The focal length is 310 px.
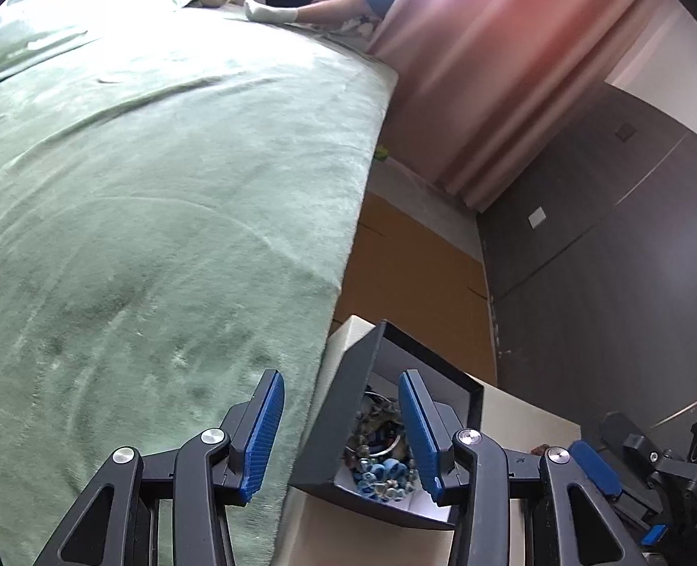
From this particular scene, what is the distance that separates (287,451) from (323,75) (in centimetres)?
79.7

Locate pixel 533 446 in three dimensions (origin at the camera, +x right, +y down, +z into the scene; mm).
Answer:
(227, 196, 292)

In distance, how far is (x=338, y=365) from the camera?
0.225 meters

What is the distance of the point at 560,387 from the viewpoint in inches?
29.26

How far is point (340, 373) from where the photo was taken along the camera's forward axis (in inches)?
8.28

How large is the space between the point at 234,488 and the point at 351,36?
161.2 cm

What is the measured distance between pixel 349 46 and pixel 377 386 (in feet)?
4.530

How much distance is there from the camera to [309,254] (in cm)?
28.8

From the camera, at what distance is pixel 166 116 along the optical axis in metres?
0.306

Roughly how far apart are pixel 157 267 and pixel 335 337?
16.1 cm

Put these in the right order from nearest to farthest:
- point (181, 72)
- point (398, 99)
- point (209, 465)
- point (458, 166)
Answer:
point (209, 465), point (181, 72), point (398, 99), point (458, 166)

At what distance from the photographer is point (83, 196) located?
0.192 meters

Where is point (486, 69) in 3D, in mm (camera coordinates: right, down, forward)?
(613, -949, 1044)

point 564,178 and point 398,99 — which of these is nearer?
point 564,178

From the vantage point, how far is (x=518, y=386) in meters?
0.900

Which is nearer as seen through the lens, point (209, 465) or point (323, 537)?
point (209, 465)

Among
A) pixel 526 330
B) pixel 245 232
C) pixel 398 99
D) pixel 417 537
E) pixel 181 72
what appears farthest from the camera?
pixel 398 99

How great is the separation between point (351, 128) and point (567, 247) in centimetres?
92.9

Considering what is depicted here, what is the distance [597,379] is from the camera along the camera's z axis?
628 millimetres

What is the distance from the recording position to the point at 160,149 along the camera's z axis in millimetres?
269

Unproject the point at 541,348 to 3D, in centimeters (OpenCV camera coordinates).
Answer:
(65.0, 21.1, 89.1)

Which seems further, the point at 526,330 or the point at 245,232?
the point at 526,330

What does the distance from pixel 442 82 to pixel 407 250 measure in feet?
2.670
